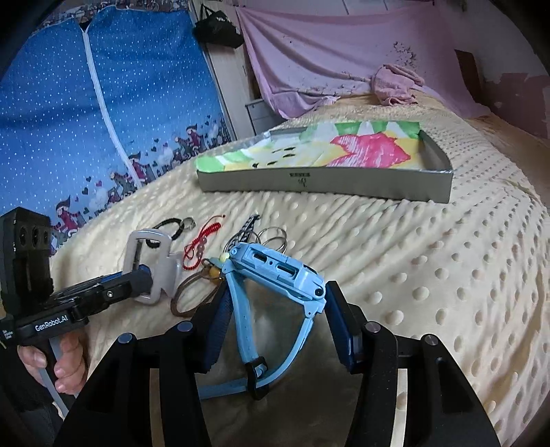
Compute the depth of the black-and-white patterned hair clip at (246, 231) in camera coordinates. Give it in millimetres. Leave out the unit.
213
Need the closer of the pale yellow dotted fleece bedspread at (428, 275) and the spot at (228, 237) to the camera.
pale yellow dotted fleece bedspread at (428, 275)
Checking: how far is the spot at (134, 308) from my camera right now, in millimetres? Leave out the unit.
171
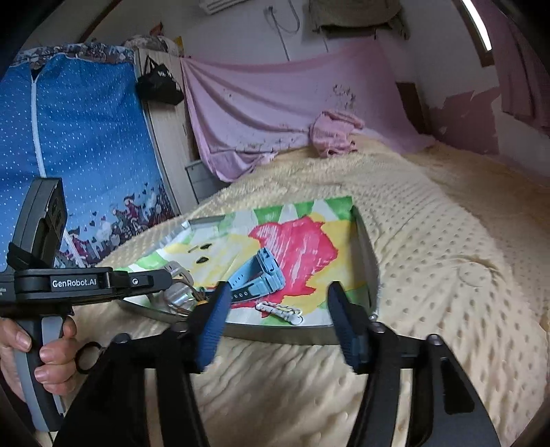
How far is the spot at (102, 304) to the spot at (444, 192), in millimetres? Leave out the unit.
747
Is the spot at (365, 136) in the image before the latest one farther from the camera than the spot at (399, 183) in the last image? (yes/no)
no
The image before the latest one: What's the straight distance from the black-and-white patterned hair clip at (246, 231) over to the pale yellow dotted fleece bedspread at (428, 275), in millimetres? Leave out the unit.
169
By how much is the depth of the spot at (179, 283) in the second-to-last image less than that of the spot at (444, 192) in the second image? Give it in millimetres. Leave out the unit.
213
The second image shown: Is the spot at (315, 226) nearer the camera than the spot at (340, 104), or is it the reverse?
spot at (315, 226)
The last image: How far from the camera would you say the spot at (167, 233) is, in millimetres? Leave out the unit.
458
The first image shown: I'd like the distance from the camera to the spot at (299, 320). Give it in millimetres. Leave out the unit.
123
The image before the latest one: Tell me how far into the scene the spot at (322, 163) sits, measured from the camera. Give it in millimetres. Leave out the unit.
302
